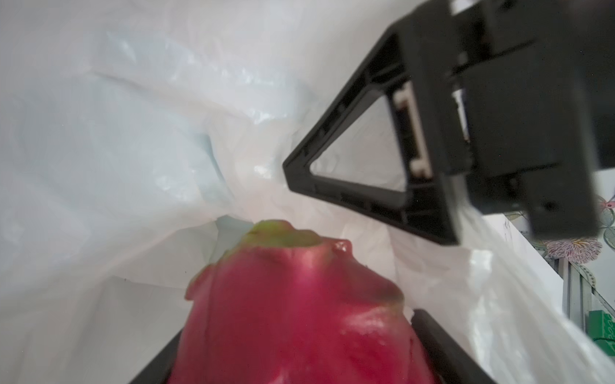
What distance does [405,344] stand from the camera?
6.4 centimetres

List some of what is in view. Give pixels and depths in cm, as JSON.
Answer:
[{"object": "pink-red dragon fruit", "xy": [288, 314], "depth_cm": 6.2}]

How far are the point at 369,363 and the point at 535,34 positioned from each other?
82 mm

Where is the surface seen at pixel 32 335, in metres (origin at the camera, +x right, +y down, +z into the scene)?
(-0.184, 0.090, 0.172)

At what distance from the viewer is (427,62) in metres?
0.069

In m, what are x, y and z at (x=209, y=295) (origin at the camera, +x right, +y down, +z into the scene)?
(-0.029, 0.028, 0.074)

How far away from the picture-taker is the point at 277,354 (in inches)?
2.22

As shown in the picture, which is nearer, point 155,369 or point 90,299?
point 155,369

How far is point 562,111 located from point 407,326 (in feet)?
0.212

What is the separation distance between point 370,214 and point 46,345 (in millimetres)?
231

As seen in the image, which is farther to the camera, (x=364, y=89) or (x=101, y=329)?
(x=101, y=329)

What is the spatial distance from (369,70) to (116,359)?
9.44 inches

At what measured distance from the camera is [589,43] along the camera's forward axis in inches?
2.57

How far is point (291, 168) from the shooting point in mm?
121

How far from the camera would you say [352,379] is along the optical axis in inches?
2.21

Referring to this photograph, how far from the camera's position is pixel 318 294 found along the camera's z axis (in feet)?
0.217

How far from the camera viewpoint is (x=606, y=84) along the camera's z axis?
0.211 feet

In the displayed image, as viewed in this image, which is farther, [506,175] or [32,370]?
[32,370]
